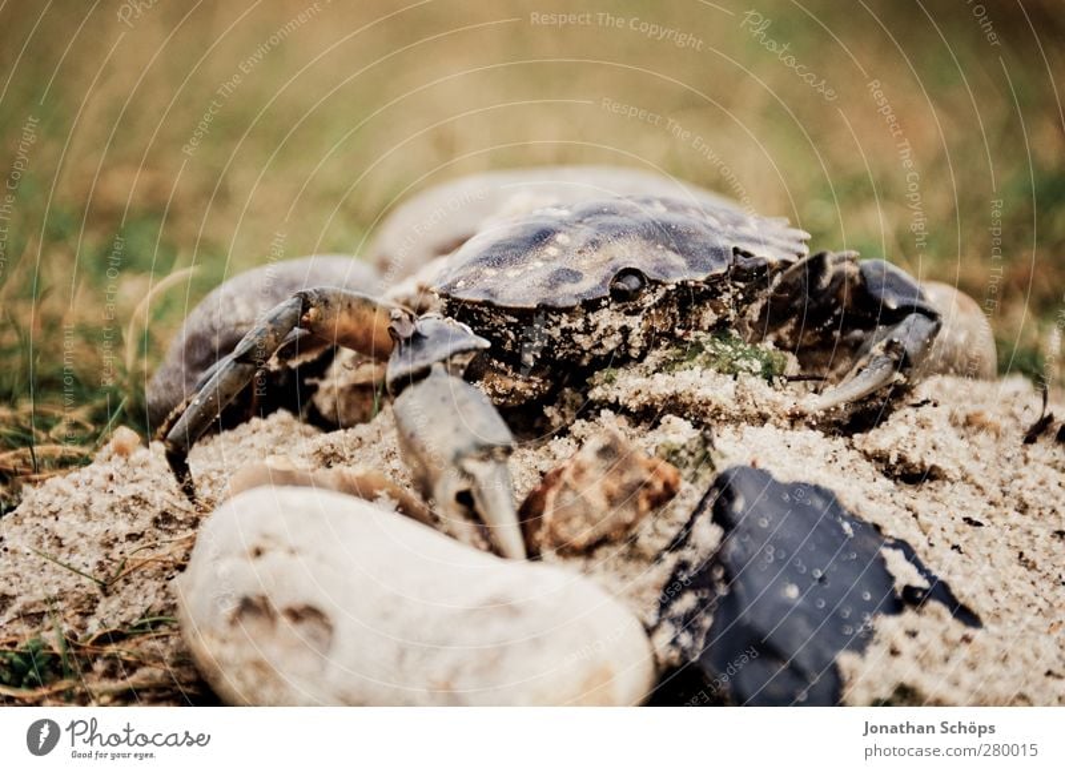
A straight line from the white stone at pixel column 392, row 615 to the crab at pixel column 549, row 321 would be 0.055 m long.
When sizing up the crab and the white stone, the larger one is the crab.
